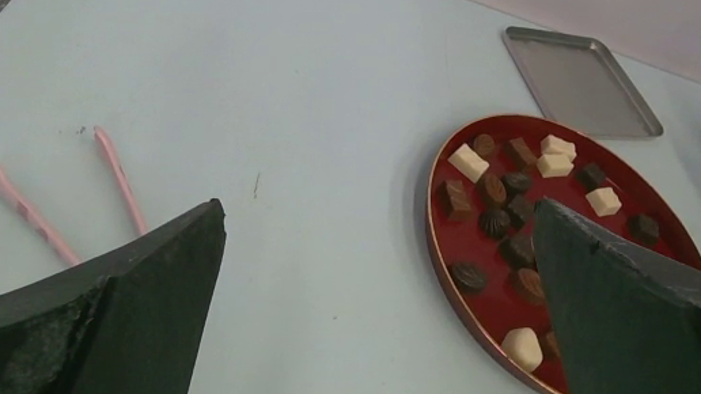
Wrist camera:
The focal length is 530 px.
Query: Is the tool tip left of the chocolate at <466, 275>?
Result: Yes.
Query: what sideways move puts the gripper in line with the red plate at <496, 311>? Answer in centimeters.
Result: Just about 9.5 centimeters to the right.
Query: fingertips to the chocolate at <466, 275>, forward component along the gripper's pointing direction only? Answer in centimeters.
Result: Approximately 11.1 centimeters.
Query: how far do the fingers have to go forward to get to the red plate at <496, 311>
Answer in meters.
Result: Roughly 0.089 meters.
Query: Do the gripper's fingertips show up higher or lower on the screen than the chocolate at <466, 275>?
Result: In the shot, the gripper's fingertips appear higher than the chocolate at <466, 275>.
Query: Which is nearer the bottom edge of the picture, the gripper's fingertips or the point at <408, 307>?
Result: The point at <408, 307> is closer to the bottom edge than the gripper's fingertips.
